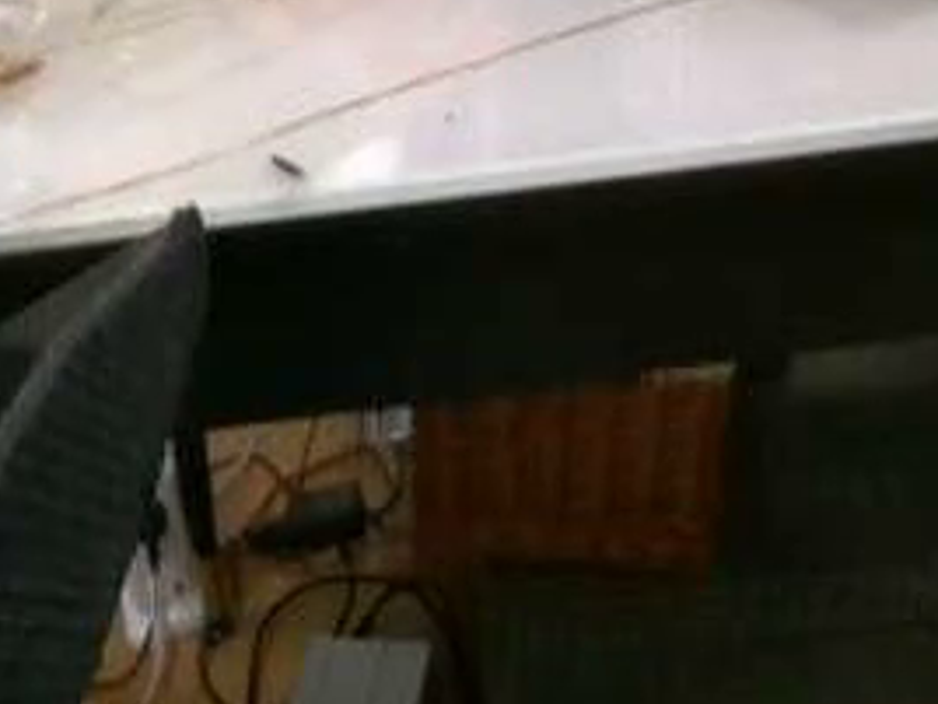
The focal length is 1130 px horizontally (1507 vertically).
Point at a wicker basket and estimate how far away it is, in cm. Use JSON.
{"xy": [589, 474], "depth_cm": 107.9}
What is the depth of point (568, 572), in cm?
112.0
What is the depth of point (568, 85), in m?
0.245
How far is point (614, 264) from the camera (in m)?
0.228
